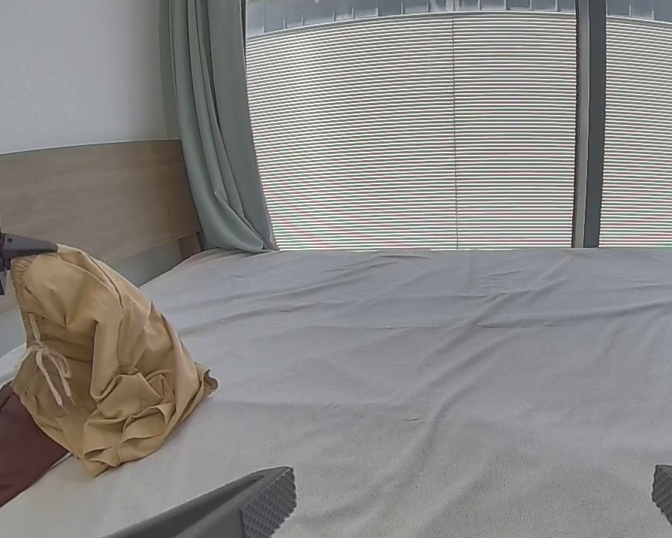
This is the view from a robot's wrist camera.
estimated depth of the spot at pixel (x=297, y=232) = 6 ft
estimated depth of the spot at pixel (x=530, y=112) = 4 ft
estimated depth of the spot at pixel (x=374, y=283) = 4 ft
